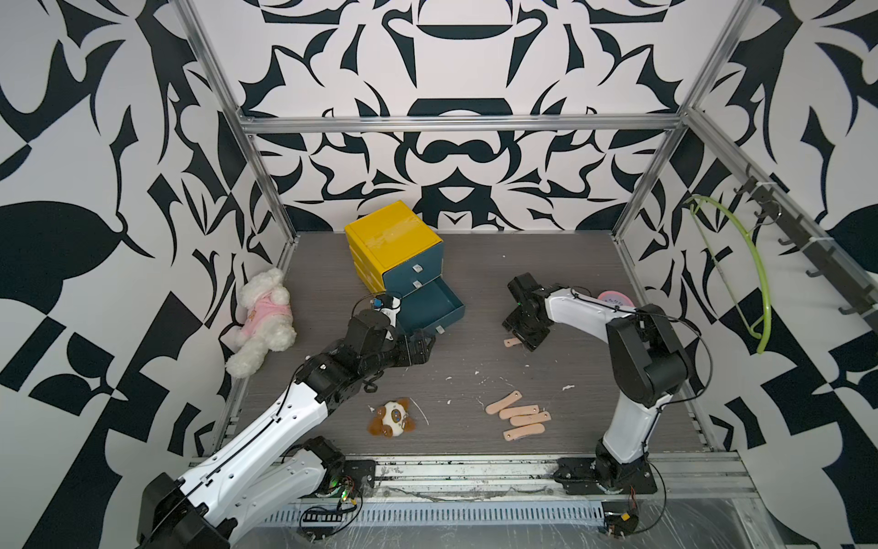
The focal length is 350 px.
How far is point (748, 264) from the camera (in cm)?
70.2
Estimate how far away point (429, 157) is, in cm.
104.6
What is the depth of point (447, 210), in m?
1.204
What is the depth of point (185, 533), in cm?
37.6
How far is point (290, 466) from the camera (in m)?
0.595
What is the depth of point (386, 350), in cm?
65.4
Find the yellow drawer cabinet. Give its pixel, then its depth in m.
(378, 244), 0.857 m
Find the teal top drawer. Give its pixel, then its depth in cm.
(408, 270), 86.6 cm
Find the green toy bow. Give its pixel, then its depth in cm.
(765, 338), 67.5 cm
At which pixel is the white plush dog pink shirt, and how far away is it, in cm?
(268, 324), 89.6 cm
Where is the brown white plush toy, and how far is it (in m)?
(391, 419), 0.802 m
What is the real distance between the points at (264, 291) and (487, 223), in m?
0.755
